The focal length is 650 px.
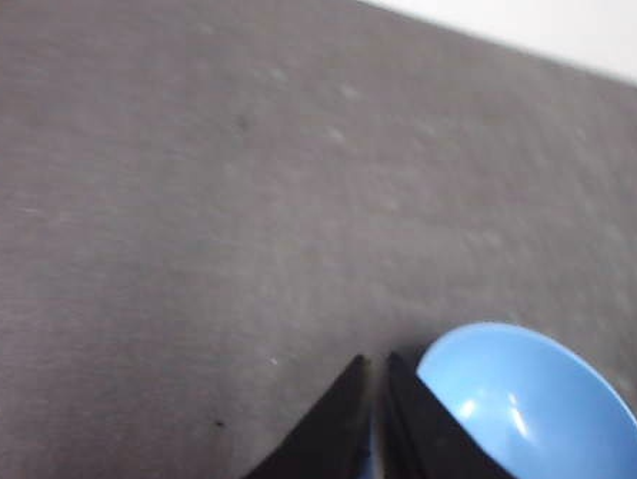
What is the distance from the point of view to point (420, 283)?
43.5cm

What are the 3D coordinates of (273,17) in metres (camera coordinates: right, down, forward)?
(-0.043, -0.211, 0.619)

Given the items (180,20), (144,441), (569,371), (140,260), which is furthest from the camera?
(180,20)

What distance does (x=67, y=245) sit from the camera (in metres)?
0.372

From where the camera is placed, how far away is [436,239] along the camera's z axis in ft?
1.550

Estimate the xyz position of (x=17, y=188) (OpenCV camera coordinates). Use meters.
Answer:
(-0.170, -0.030, 0.389)

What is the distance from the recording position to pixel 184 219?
1.348ft

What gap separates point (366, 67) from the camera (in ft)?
2.006

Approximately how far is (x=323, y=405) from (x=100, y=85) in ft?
1.389

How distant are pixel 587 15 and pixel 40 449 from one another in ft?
2.315

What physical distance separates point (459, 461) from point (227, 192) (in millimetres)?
369

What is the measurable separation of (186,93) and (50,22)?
11.4 cm

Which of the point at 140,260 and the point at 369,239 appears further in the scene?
the point at 369,239

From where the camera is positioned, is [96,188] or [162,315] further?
[96,188]

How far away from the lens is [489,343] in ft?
1.146

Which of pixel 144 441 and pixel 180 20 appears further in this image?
pixel 180 20

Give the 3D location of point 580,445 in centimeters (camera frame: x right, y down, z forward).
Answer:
(14.2, 11.2, 34.6)

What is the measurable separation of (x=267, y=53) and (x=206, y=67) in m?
0.067

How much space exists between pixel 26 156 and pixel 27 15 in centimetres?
15.6

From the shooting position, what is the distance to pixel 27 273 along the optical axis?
1.156 feet

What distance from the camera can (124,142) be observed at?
0.441 m

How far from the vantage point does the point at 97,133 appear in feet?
1.437

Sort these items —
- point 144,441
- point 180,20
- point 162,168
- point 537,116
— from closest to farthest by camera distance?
1. point 144,441
2. point 162,168
3. point 180,20
4. point 537,116
